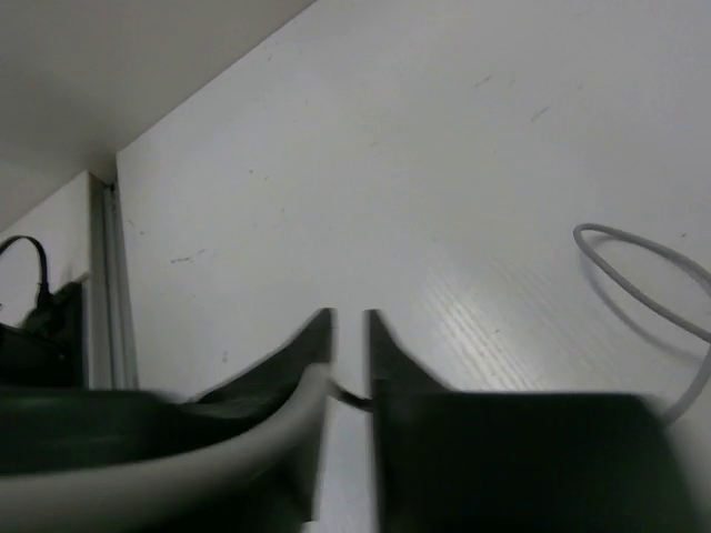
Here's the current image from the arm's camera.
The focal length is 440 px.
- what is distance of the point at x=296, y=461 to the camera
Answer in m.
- 0.074m
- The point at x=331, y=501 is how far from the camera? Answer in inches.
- 9.7in
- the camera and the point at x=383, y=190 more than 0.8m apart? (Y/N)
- N
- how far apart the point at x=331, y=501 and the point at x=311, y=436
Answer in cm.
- 18.2cm
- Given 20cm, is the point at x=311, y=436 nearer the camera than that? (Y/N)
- Y
